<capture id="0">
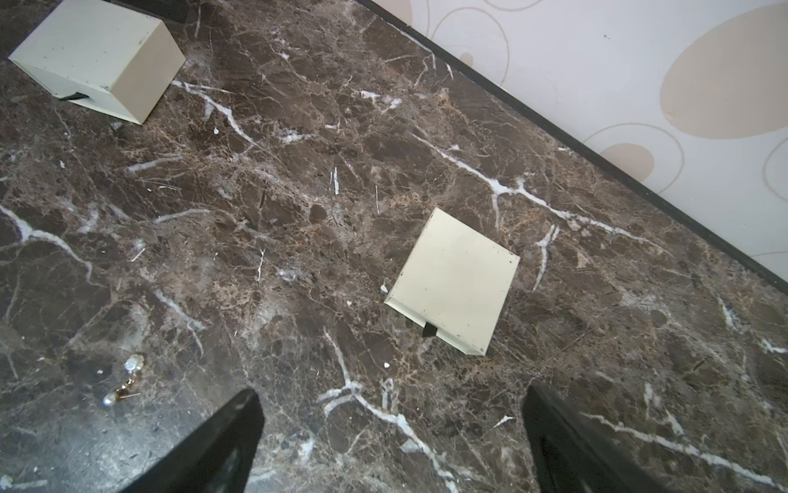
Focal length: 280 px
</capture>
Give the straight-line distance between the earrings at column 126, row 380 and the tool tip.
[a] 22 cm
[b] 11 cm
[a]
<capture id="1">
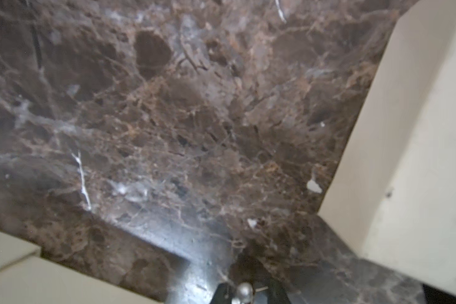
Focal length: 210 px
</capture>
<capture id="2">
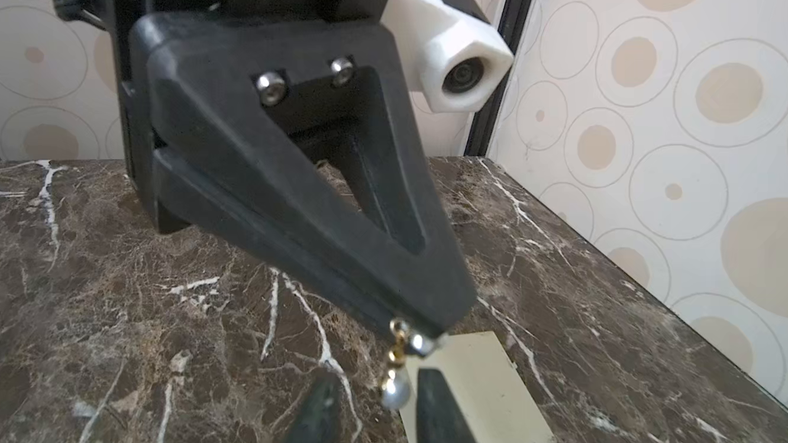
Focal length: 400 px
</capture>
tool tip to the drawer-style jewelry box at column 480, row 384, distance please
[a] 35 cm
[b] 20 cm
[b]
